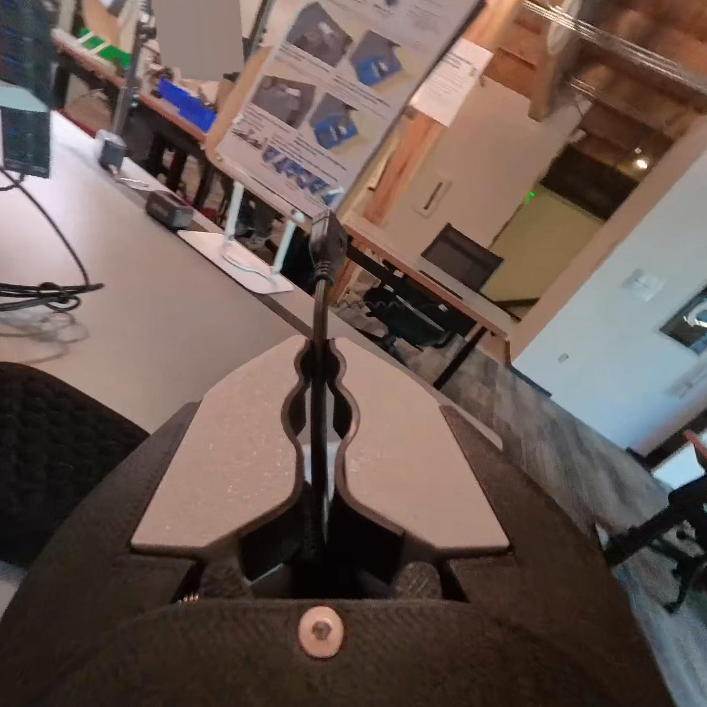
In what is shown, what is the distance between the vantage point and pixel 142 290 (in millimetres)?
517

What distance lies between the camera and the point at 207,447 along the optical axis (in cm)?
7.9

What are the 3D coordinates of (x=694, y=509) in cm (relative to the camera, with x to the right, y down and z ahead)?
(161.8, 76.2, 197.8)

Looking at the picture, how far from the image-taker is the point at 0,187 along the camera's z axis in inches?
20.75

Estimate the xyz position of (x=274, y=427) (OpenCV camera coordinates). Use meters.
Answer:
(-0.019, 0.017, 0.086)

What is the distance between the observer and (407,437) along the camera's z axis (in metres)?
0.09

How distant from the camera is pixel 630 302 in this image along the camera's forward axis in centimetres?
424.1

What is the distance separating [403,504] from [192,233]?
84.2cm

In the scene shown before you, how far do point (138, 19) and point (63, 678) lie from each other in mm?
1278

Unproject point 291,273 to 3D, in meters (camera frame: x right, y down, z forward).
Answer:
(-0.438, -0.517, 2.561)

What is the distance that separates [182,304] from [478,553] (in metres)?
0.56

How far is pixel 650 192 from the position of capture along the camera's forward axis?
442.1cm

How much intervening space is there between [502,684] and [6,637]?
65 mm

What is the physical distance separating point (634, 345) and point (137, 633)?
514.5cm

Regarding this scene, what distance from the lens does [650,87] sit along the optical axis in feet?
16.71

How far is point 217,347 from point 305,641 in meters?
0.49

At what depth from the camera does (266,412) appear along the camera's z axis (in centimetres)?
9.1

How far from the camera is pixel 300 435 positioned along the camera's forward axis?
41.2 cm
